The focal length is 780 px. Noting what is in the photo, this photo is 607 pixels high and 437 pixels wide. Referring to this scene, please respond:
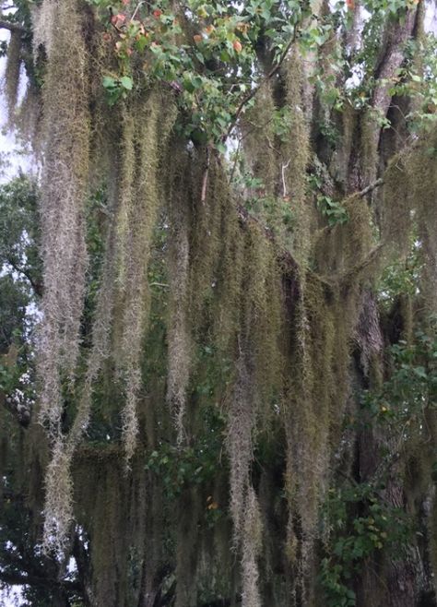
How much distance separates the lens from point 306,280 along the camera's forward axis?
454 centimetres

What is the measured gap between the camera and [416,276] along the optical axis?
20.7 ft

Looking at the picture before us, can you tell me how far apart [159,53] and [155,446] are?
356 cm

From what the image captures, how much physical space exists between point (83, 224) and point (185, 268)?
682mm

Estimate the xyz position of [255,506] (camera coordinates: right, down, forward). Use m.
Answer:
(0.19, 1.03, 3.95)

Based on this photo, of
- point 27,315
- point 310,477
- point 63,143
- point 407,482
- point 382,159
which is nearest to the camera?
point 63,143

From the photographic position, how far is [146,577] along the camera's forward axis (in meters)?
6.91

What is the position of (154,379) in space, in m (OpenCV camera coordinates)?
(-0.51, 0.60, 6.17)

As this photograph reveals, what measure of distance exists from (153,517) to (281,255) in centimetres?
284

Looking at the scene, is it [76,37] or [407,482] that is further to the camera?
[407,482]

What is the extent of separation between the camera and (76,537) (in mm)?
8977

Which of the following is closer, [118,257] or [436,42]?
[118,257]

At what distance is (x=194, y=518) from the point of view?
19.7ft

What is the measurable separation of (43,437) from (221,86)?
10.4ft

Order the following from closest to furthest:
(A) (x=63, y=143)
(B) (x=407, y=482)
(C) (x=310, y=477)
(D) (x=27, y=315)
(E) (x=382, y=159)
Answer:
1. (A) (x=63, y=143)
2. (C) (x=310, y=477)
3. (B) (x=407, y=482)
4. (E) (x=382, y=159)
5. (D) (x=27, y=315)

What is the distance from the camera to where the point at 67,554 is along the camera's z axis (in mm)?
8016

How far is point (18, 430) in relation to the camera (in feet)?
21.8

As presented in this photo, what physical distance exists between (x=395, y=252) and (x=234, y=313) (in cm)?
123

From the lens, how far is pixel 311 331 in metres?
4.37

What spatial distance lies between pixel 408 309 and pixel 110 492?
273cm

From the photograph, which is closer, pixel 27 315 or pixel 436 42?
pixel 436 42

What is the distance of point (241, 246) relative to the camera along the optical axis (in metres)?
4.02

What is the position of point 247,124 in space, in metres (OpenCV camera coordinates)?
(0.16, -0.98, 4.25)
